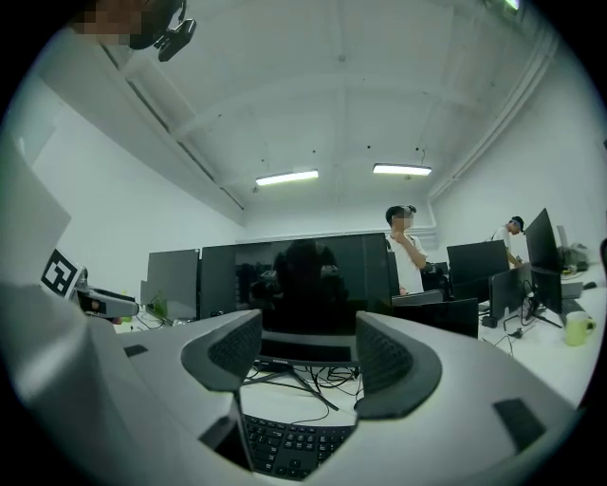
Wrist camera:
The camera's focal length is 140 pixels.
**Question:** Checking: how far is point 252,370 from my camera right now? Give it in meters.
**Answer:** 0.407

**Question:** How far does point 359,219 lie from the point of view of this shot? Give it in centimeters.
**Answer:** 346.1

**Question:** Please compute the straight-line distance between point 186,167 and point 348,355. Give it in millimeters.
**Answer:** 3559

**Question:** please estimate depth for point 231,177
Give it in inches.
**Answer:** 117.8

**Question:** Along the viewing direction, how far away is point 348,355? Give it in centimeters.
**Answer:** 31.5

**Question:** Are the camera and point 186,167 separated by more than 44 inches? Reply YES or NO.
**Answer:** YES.

